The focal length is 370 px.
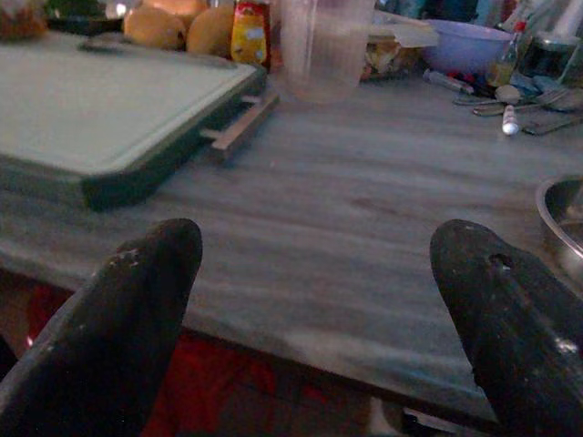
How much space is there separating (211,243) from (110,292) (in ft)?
0.43

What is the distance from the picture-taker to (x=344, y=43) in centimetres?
37.3

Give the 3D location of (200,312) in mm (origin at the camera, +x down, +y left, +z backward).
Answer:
(42, 41, -161)

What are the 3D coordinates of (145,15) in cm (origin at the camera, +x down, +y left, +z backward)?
(-24.5, 18.2, -44.5)

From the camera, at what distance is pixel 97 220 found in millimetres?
199

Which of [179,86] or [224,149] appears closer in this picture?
[224,149]

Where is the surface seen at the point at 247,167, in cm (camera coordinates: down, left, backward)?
(-3.5, 3.4, -26.2)

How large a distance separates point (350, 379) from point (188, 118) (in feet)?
0.69

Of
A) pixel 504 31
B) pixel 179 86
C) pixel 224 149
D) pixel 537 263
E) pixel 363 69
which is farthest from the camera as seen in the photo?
pixel 504 31

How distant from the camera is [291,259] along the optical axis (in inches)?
7.50

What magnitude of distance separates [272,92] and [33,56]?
0.767 ft

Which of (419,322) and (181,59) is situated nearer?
(419,322)

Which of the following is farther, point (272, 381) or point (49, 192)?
point (272, 381)

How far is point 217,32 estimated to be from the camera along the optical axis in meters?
0.44

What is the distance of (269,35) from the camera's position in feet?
1.41

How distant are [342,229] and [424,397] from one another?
0.10m

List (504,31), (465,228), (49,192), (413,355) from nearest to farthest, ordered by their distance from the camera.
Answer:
(465,228)
(413,355)
(49,192)
(504,31)

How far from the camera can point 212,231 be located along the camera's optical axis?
202 mm

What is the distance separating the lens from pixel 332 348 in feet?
0.50

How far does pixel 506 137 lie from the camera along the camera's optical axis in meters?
0.37

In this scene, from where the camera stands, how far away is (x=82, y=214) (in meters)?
0.20

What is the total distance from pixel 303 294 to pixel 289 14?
12.11 inches

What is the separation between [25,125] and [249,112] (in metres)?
0.16
